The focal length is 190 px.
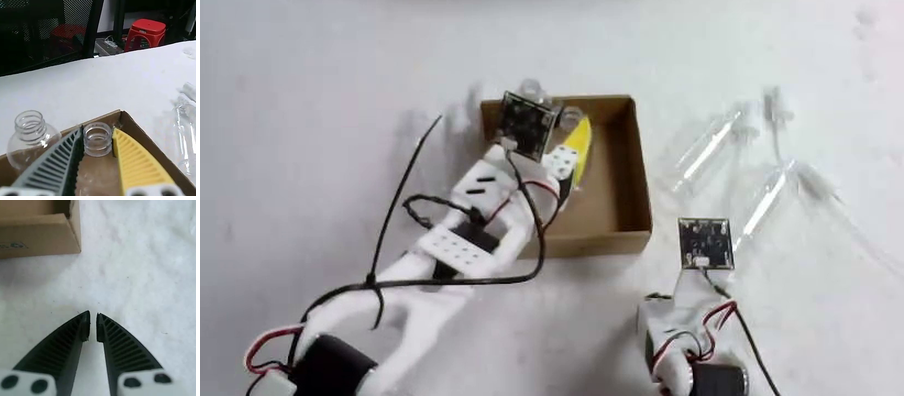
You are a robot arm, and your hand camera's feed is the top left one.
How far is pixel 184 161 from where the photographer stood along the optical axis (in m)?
0.234

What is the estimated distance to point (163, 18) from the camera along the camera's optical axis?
2155 mm

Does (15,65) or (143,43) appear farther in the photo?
(143,43)

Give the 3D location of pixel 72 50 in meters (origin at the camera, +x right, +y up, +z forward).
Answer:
(-0.069, 0.128, 0.494)

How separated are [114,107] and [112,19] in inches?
77.59

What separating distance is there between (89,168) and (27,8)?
331 mm

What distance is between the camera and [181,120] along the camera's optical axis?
11.26 inches

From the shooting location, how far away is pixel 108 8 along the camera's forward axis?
193.5 cm

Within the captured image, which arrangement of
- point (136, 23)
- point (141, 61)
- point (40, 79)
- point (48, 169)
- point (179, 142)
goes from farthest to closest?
point (136, 23) → point (141, 61) → point (40, 79) → point (179, 142) → point (48, 169)

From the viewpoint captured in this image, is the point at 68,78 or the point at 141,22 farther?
the point at 141,22

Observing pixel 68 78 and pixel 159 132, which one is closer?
pixel 159 132

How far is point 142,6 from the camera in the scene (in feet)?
6.758

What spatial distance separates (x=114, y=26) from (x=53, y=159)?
2.162 m

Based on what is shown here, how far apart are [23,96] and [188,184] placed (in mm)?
247

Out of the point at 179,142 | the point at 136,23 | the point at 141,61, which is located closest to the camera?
the point at 179,142

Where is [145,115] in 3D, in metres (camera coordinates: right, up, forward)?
(0.073, -0.027, 0.286)

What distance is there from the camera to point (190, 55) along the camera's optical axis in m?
0.439

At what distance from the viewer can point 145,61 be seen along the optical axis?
0.398 m

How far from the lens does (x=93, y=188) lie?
203mm

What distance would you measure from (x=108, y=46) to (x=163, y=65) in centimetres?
169.3

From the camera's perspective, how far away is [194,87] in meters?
0.352

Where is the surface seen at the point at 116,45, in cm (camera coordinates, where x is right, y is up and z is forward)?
(20.2, 58.9, 206.4)

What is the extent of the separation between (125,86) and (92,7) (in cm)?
22.2
